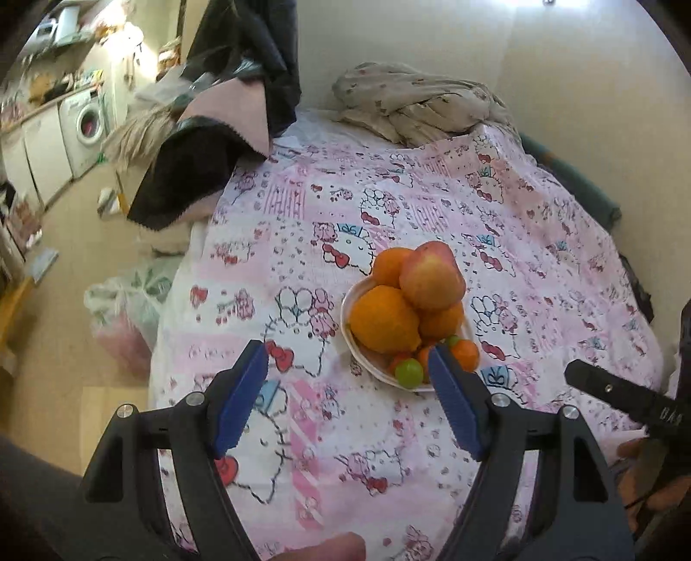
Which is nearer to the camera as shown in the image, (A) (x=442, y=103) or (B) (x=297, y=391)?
(B) (x=297, y=391)

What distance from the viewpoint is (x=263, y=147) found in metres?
0.519

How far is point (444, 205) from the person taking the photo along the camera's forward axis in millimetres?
636

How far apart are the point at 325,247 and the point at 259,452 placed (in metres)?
0.330

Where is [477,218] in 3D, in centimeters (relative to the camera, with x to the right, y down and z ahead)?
(34.3, -15.3, 63.1)

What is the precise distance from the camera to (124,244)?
2.853ft

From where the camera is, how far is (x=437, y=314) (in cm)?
33.0

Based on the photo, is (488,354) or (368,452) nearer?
(368,452)

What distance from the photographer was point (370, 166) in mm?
763

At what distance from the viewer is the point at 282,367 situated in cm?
28.4

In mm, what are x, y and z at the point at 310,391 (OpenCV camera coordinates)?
(-41, 127, 273)

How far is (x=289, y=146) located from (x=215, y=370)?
0.708 m

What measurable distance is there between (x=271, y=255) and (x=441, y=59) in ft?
5.494

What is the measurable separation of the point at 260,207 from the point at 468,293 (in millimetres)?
426

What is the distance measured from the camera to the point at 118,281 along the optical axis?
563mm

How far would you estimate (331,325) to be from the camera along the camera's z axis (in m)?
0.347
